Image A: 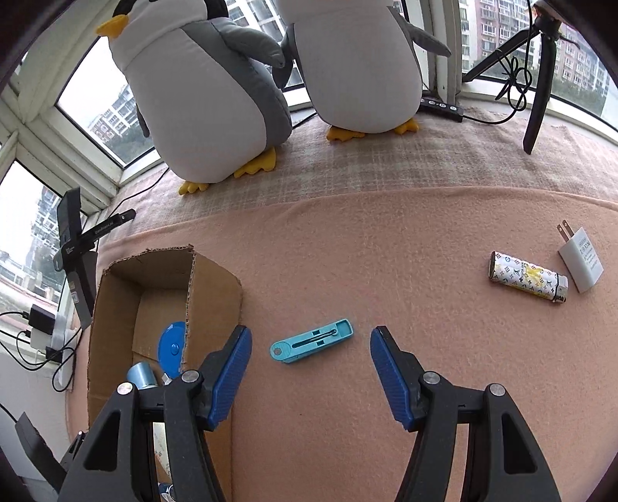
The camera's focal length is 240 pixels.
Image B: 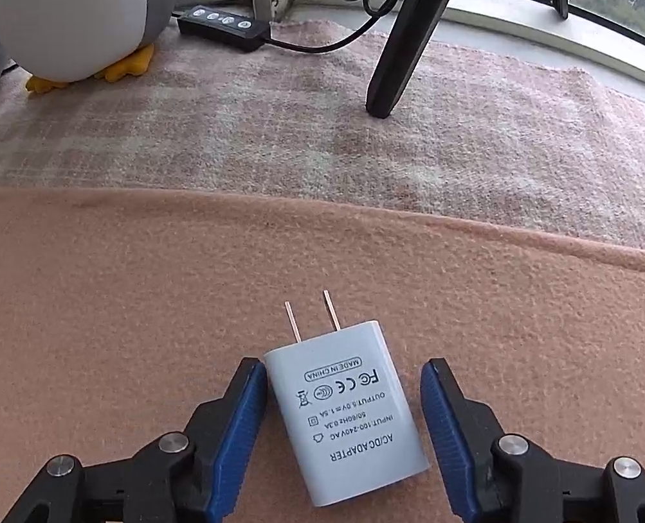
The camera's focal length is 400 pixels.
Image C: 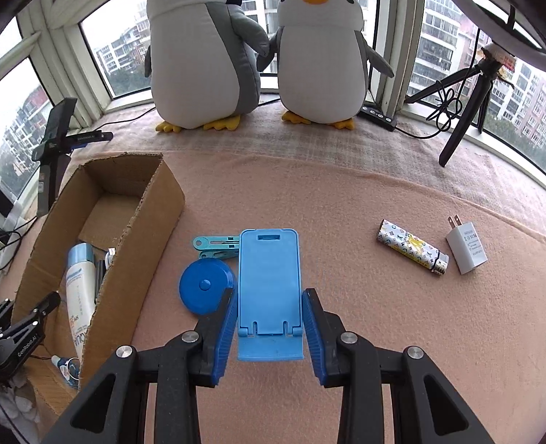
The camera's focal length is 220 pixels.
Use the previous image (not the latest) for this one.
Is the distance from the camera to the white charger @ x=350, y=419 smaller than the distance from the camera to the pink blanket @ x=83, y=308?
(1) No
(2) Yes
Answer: (2) Yes
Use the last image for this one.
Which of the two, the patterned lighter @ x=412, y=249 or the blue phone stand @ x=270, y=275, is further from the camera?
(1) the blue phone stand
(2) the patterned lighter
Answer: (2) the patterned lighter
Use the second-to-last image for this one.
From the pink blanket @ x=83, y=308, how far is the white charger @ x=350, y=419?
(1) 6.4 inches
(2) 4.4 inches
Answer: (2) 4.4 inches
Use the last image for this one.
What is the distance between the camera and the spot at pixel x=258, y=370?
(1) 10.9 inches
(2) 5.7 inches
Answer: (2) 5.7 inches
